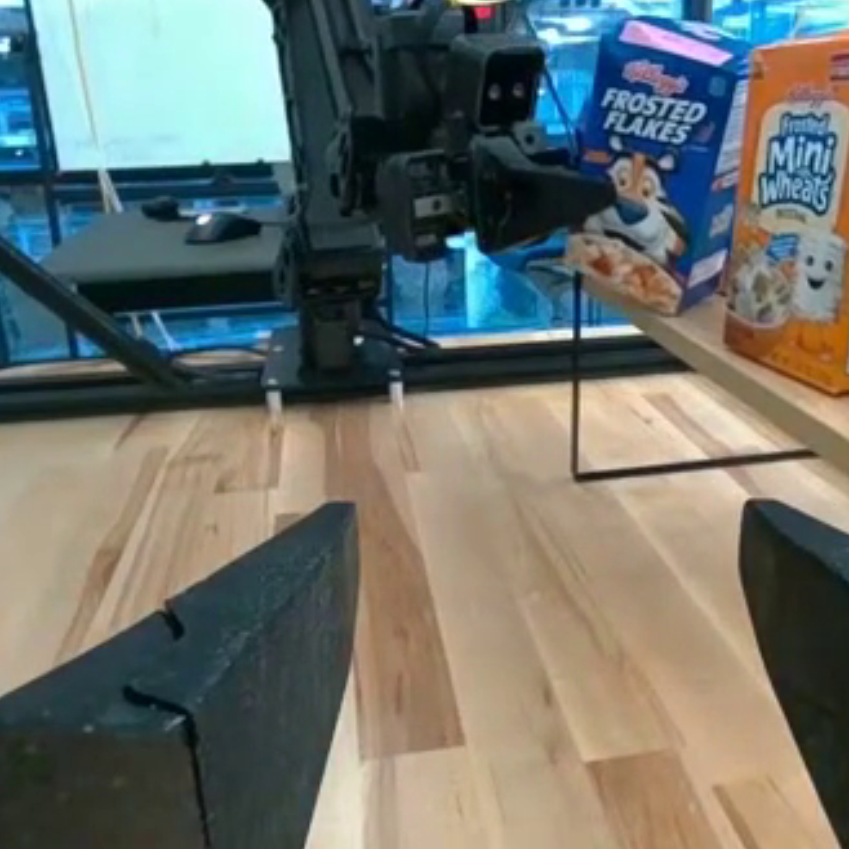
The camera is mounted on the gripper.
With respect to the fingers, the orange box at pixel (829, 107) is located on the right.
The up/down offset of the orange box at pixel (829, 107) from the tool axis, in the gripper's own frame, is 4.7 cm up.
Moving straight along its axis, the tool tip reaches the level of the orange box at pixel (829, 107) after 20.6 cm.
